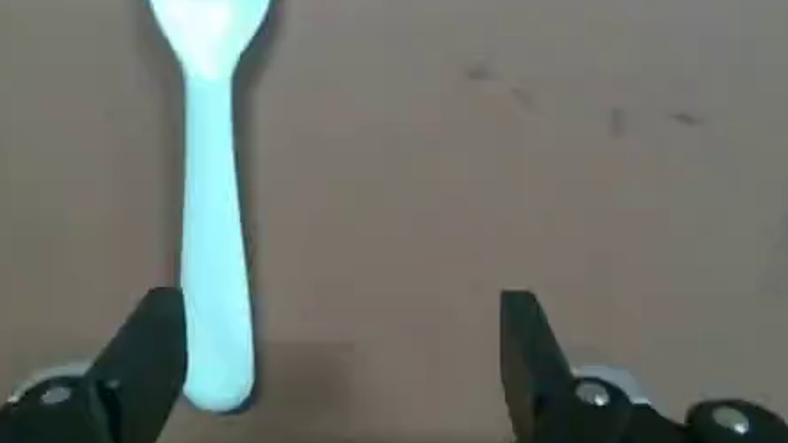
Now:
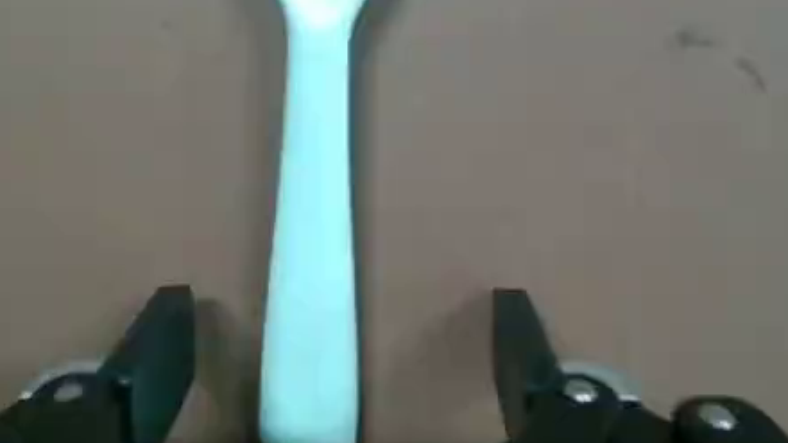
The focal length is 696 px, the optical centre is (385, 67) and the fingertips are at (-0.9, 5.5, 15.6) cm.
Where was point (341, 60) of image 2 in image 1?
[224, 101]
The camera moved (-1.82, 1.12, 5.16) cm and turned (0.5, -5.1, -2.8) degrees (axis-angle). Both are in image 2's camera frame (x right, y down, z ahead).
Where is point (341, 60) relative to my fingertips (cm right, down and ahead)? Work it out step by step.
In image 1: (224, 101)
Lens distortion: small
Corrected for the turn = (224, 101) rotated by (-0.5, 5.1, 2.8) degrees = (286, 100)
Shift in x = 286 - 341 = -55 px
Pixels from centre = 286 - 385 = -99 px
Depth = (focal length × move right - pixels from centre × move ahead) / shift = (696 × (-1.82) - (-99) × 5.16) / (-55) = (-1266.72 - (-510.84)) / (-55) = -755.88 / (-55) = 13.7 cm
Right of the camera = (x - centre x) × depth / focal length = (341 - 385) × 13.7 / 696 = -0.9 cm
Down from the camera = (y - centre y) × depth / focal length = (60 - 67) × 13.7 / 696 = -0.1 cm
From the fingertips = (right, down, depth) - fingertips = (-0.9, -0.1, 13.7) - (-0.9, 5.5, 15.6) = (0.0, -5.6, -1.9) cm
Would the fingertips close on that exact spot? no
